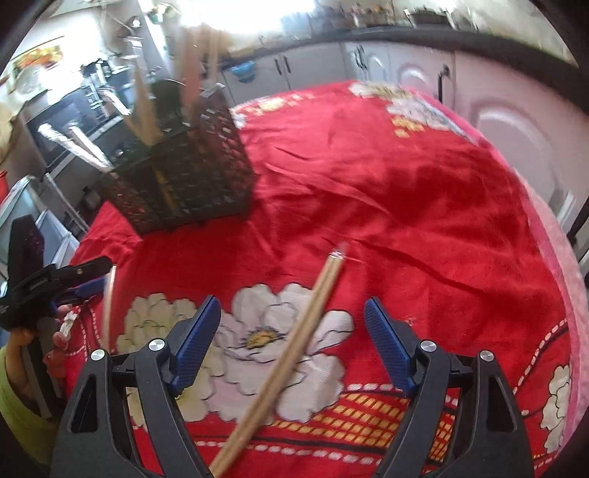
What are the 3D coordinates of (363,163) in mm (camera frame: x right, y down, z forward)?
(69, -77, 206)

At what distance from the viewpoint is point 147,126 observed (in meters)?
0.19

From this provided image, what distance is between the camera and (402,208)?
169 mm

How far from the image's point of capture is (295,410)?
102 millimetres

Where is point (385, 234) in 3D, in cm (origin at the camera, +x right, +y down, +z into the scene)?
(6.9, -0.6, 16.1)

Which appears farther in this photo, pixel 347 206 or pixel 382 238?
pixel 347 206

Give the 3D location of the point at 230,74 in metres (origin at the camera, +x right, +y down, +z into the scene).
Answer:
(-0.430, -1.163, 1.208)

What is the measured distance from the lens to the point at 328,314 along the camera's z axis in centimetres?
13.5

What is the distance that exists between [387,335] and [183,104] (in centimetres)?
19.6

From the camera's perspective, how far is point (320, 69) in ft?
3.92

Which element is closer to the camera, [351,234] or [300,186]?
[351,234]

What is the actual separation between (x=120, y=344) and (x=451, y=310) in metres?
0.28

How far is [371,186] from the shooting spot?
0.601 feet

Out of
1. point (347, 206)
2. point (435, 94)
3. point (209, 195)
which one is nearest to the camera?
point (347, 206)

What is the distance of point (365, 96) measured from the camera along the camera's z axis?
0.36 m

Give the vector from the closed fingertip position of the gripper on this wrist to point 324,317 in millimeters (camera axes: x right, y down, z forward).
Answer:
(18, 11, 6)

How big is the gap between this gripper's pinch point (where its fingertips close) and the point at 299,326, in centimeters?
1.7

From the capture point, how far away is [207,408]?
11.2 cm

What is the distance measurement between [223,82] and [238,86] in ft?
0.38

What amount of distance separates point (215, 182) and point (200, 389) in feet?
0.57

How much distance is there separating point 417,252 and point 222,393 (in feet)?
0.54

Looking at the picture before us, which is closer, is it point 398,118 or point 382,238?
point 382,238

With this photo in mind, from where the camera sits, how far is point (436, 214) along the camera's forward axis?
15.9 centimetres

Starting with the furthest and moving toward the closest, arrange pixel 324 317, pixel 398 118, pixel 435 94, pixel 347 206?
pixel 435 94, pixel 398 118, pixel 347 206, pixel 324 317

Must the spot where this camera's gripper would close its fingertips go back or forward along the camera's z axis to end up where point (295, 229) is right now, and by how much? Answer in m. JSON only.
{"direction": "forward", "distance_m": 0.057}

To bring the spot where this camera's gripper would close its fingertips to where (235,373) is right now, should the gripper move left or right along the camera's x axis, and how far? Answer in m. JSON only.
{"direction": "left", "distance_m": 0.039}

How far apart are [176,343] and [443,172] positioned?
23.2cm
